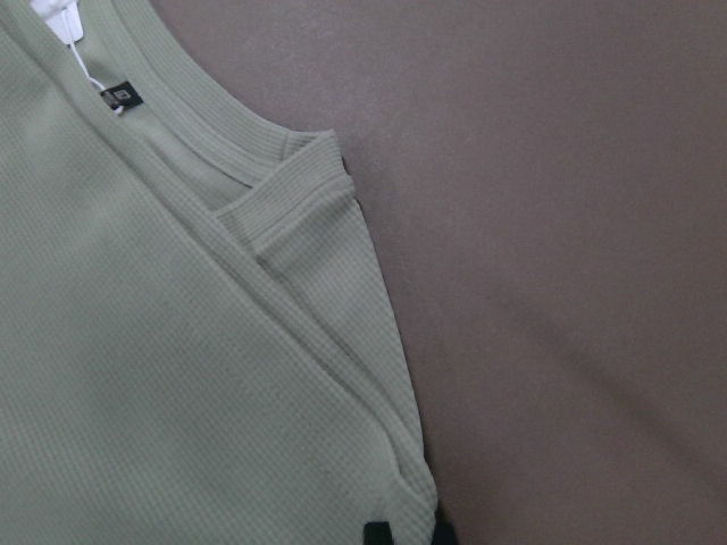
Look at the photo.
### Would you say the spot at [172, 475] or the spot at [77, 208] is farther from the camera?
The spot at [77, 208] is further.

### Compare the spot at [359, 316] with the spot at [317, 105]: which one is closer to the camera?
The spot at [359, 316], it seems.

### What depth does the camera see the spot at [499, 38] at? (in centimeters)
Around 19.8 cm.

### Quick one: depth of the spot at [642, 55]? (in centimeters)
It's about 18.8 cm away.

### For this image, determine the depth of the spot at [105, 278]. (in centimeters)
About 19.1 cm from the camera.

